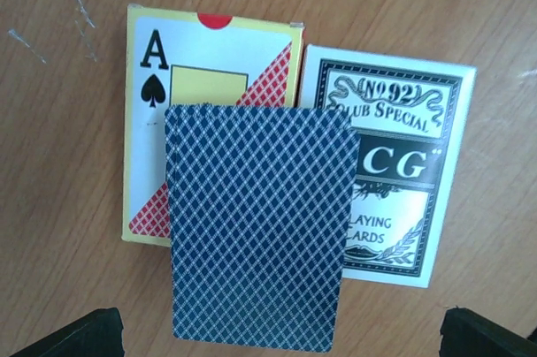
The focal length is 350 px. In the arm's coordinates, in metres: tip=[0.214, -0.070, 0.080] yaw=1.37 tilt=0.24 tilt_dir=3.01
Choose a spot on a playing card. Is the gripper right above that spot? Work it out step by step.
Playing card: pixel (408, 104)
Spot straight below the gripper: (284, 282)
Gap right in the image: about 0.046 m
Gap up in the image: about 0.064 m
Image right, in the arm's axes = (cos(yaw), sin(yaw)) = (cos(1.37), sin(1.37)) = (0.199, 0.980)
Image up, in the arm's axes = (-sin(yaw), cos(yaw)) = (-0.980, 0.199)
Move = gap right * image right + gap up * image up = 0.046 * (0.199, 0.980) + 0.064 * (-0.980, 0.199) = (-0.054, 0.058) m
Goal = tip + move = (0.214, -0.070) + (-0.054, 0.058) = (0.160, -0.012) m
Distance to move = sqrt((-0.054)^2 + 0.058^2) = 0.079 m
Lined up (within 0.02 m)? 0.079 >= 0.02, so no
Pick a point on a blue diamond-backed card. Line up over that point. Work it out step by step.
Blue diamond-backed card: pixel (260, 177)
Spot straight below the gripper: (284, 282)
Gap right in the image: about -0.008 m
Gap up in the image: about 0.039 m
Image right, in the arm's axes = (cos(yaw), sin(yaw)) = (cos(1.37), sin(1.37)) = (0.199, 0.980)
Image up, in the arm's axes = (-sin(yaw), cos(yaw)) = (-0.980, 0.199)
Move = gap right * image right + gap up * image up = -0.008 * (0.199, 0.980) + 0.039 * (-0.980, 0.199) = (-0.040, 0.000) m
Goal = tip + move = (0.214, -0.070) + (-0.040, 0.000) = (0.174, -0.070) m
Distance to move = sqrt((-0.040)^2 + 0.000^2) = 0.040 m
Lined up before the move (within 0.02 m)? 0.040 >= 0.02, so no
